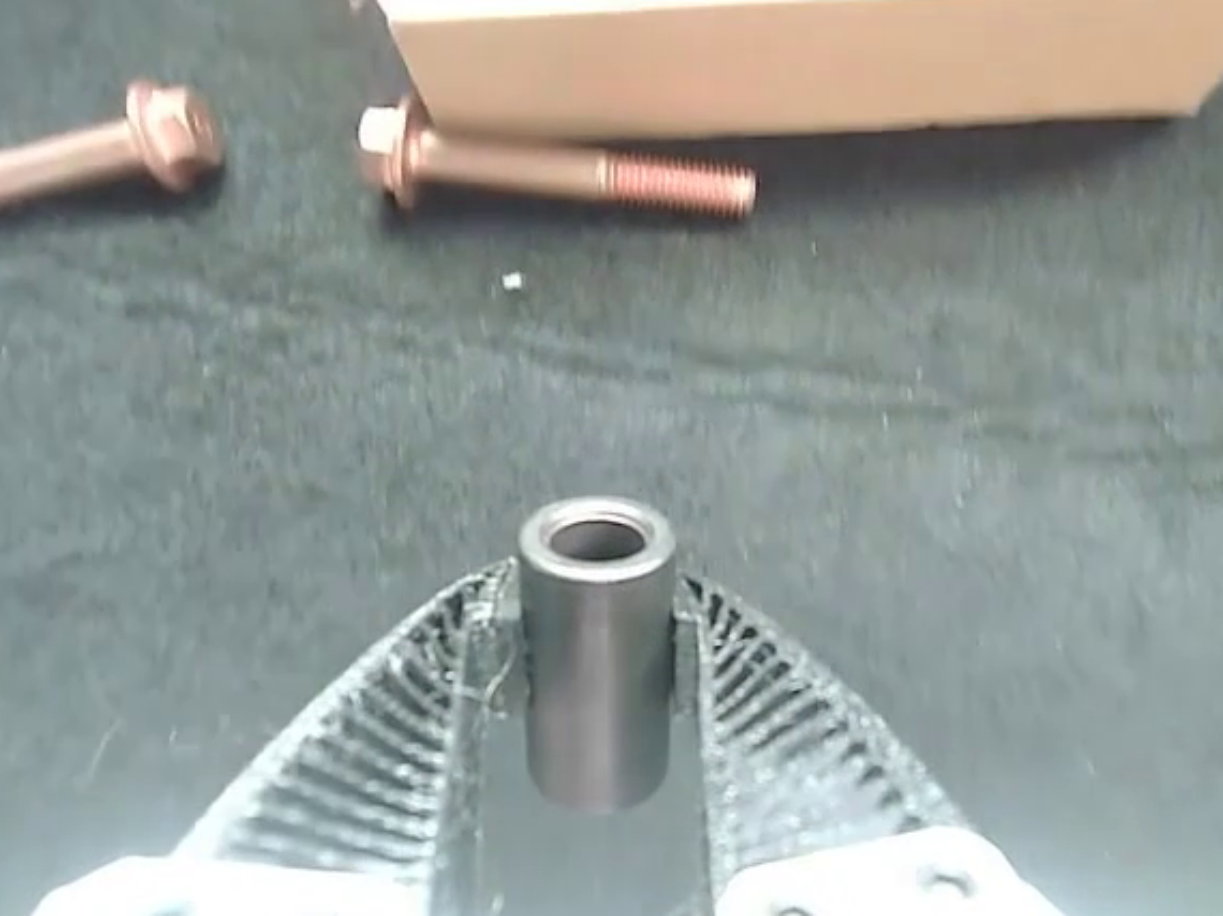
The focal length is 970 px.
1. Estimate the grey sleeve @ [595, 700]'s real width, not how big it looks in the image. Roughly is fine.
Something like 0.02 m.
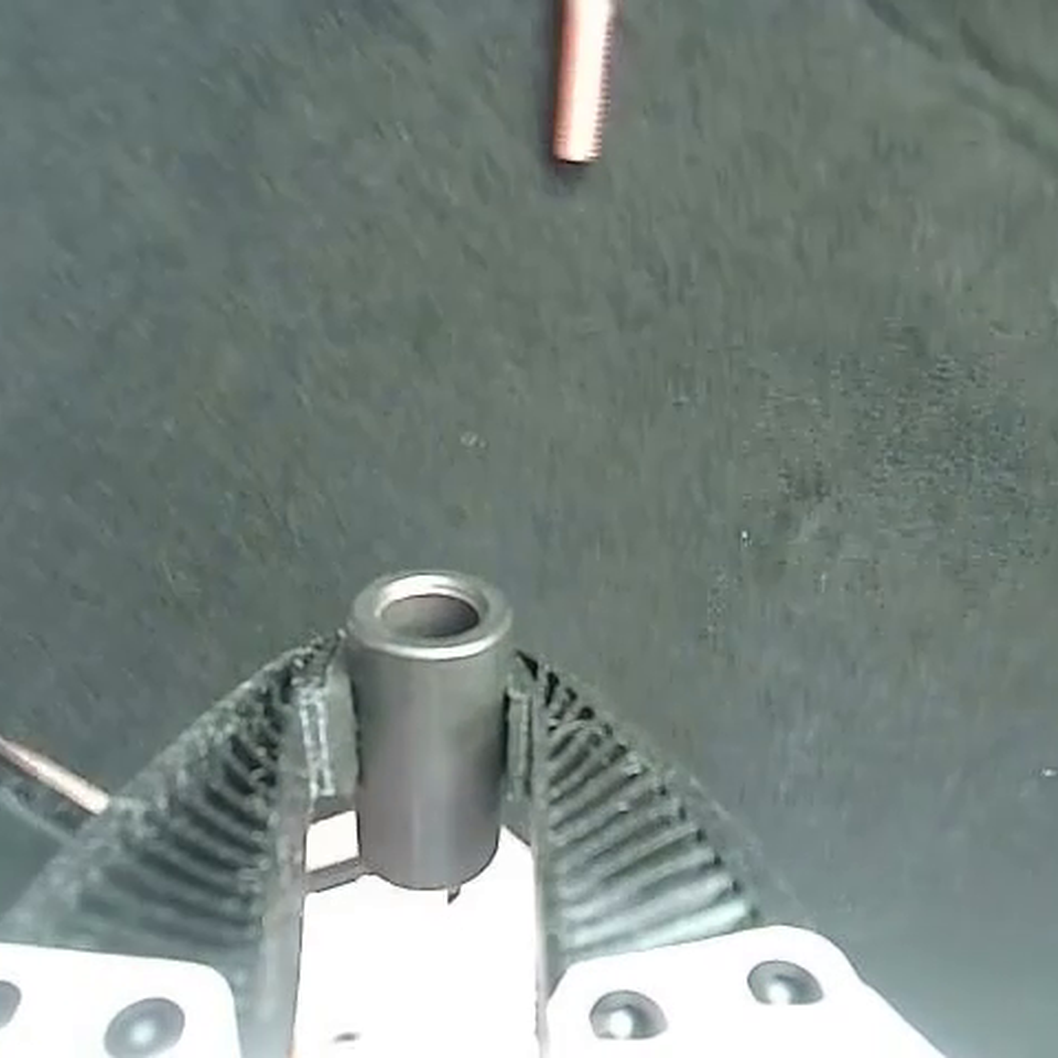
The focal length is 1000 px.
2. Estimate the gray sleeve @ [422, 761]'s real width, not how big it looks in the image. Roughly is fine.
Something like 0.02 m.
